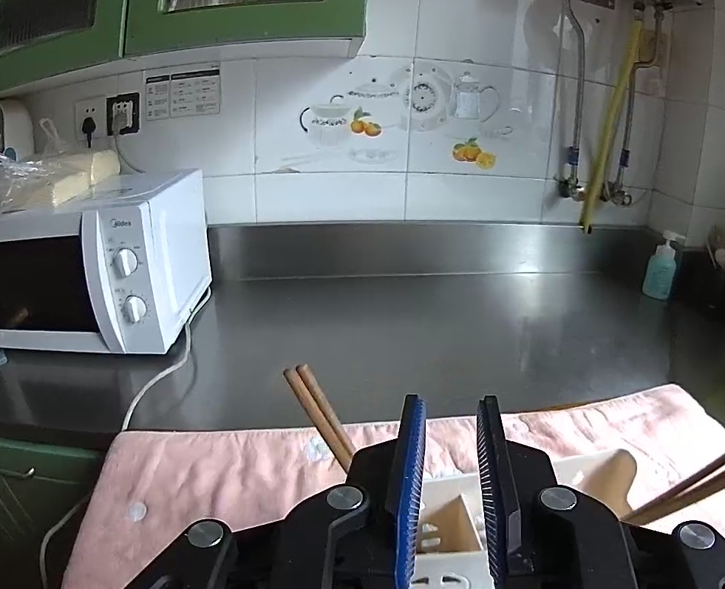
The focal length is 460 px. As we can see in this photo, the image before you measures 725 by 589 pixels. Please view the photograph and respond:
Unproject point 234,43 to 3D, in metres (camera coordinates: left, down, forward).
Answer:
(0.197, -0.350, 0.563)

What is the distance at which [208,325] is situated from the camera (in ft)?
2.666

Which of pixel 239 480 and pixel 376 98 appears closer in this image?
pixel 239 480

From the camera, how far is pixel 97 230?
59.4cm

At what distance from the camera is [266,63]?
0.853 metres

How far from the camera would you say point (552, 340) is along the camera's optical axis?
75.4cm

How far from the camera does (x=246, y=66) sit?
0.853 m

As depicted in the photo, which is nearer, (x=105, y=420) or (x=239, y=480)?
(x=239, y=480)

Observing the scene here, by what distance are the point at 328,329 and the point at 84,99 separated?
0.775m

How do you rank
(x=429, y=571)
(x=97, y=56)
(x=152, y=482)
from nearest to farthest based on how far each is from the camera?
1. (x=429, y=571)
2. (x=152, y=482)
3. (x=97, y=56)

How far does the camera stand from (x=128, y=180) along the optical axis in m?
0.778

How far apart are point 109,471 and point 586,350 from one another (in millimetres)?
747

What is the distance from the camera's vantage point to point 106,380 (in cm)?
64.2

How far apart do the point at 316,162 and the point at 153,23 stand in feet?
1.599

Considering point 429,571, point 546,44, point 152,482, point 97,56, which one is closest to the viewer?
point 429,571

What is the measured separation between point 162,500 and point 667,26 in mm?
1360

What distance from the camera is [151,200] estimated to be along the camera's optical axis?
0.622 metres

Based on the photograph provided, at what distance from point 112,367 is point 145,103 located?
56.0cm

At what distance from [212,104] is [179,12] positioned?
0.353 metres

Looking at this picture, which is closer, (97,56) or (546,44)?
(97,56)

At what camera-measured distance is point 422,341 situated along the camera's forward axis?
0.762m

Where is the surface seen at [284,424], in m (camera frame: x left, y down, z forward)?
(0.102, 0.162, 0.558)

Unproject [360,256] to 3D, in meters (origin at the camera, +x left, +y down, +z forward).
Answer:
(0.006, -0.085, 1.018)
